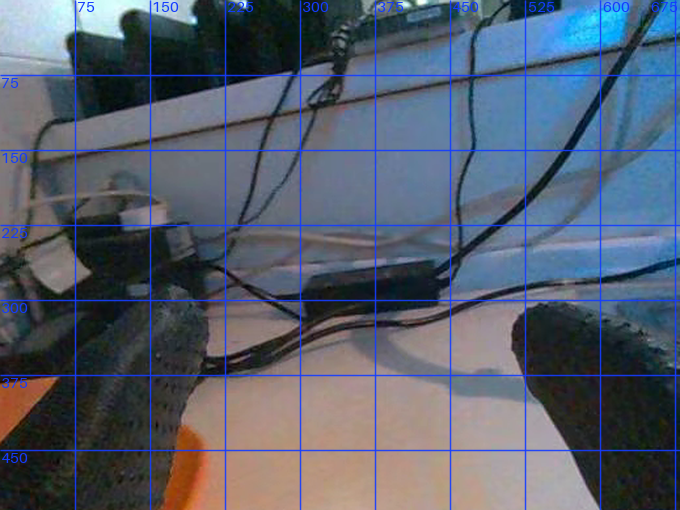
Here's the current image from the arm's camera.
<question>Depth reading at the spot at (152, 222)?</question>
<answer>542 mm.</answer>
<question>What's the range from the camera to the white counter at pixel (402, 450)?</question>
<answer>289 mm.</answer>
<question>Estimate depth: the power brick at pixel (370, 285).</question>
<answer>497 mm.</answer>
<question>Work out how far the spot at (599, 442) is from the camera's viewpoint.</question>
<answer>78 mm.</answer>
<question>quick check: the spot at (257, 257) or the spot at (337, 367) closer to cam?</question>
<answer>The spot at (337, 367).</answer>
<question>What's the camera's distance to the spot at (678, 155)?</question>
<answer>442 mm.</answer>
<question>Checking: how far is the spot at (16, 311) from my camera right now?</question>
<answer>596 mm.</answer>
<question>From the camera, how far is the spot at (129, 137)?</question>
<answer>595 mm.</answer>
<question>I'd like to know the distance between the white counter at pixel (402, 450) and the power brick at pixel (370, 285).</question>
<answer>222 mm.</answer>
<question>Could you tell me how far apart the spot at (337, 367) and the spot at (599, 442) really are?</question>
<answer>333 mm.</answer>
